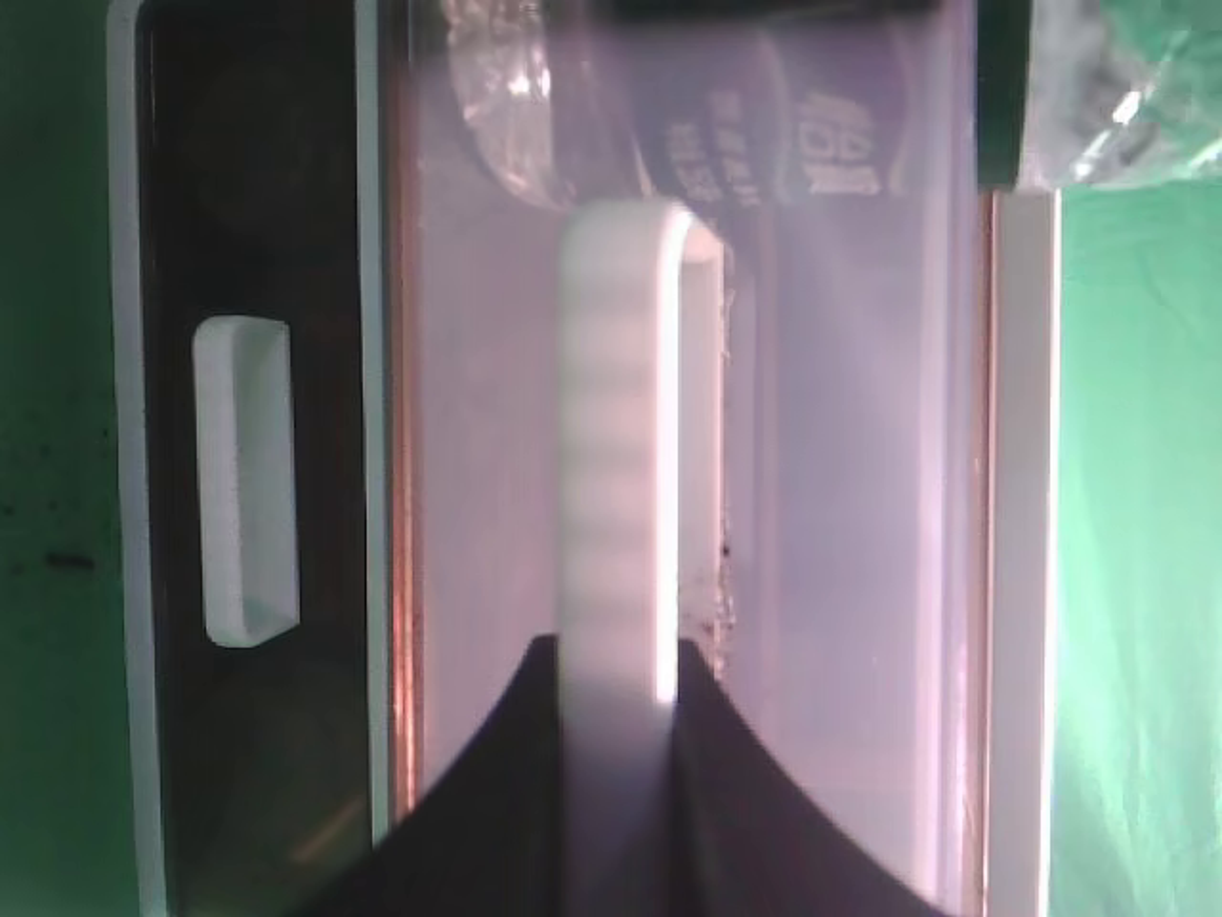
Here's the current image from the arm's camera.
Along its longest axis, the white bar handle at x=243, y=396 measures 10.0cm.
The straight-line distance between the white bar handle at x=243, y=396 and the green cloth at x=1138, y=667 is 41.5cm.
